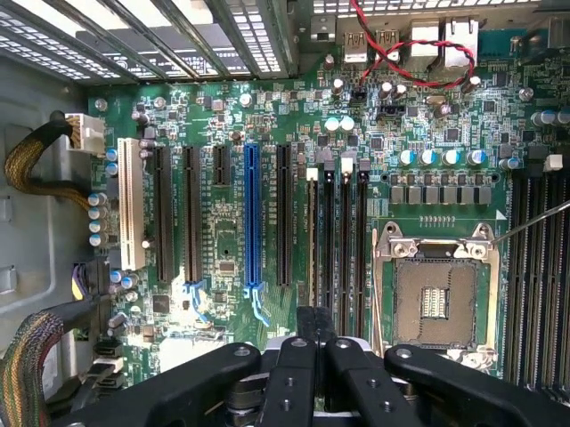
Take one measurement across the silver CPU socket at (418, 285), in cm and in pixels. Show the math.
True size ≈ 7.7 cm
Opposite edges: (374, 284), (498, 287)
Apparent size = √((498 − 374)² + (287 − 284)²) = 124 px
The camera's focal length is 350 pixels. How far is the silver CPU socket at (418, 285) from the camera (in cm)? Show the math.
Depth = focal length × true size ÷ apparent size = 350 × 7.7 ÷ 124 = 21.7 cm
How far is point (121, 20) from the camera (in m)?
0.149
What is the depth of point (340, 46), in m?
0.210
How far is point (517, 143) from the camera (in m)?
0.210
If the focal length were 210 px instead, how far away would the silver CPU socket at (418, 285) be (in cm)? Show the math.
Depth = focal length × true size ÷ apparent size = 210 × 7.7 ÷ 124 = 13.0 cm
